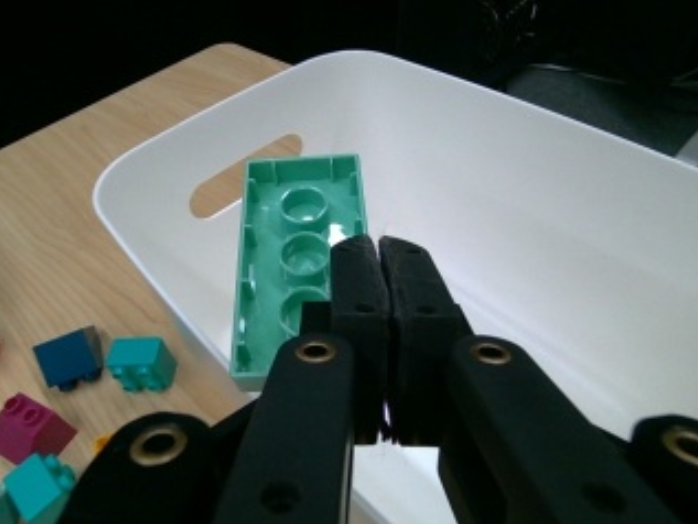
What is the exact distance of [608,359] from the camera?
27.0cm

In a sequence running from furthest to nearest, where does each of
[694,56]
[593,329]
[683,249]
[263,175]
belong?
[694,56] > [593,329] > [683,249] > [263,175]

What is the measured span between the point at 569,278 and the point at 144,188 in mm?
230

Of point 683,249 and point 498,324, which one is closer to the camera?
point 683,249

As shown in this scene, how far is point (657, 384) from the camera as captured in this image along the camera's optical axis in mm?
248

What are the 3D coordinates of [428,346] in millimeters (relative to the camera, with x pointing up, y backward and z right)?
(-14, -78, 13)

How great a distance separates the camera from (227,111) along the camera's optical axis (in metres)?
0.253

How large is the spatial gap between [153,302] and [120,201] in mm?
151

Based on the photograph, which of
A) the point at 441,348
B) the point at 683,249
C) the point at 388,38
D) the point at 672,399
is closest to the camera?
the point at 441,348

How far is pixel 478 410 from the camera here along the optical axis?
62 mm

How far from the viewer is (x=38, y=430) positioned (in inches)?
10.32

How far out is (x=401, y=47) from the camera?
145.3 cm

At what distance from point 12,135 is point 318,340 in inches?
36.74

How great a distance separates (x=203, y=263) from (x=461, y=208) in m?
0.161

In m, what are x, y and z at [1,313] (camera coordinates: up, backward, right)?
(-0.040, -0.358, -0.268)

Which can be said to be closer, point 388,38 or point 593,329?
point 593,329

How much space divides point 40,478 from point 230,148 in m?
0.200

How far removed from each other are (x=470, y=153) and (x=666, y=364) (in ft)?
0.479

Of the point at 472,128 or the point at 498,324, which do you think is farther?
the point at 498,324

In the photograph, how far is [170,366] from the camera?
30.8 cm

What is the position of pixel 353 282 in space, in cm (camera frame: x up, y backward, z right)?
(-0.4, -9.0, 0.1)

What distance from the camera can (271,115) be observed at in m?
0.274

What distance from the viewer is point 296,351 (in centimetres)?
7.1
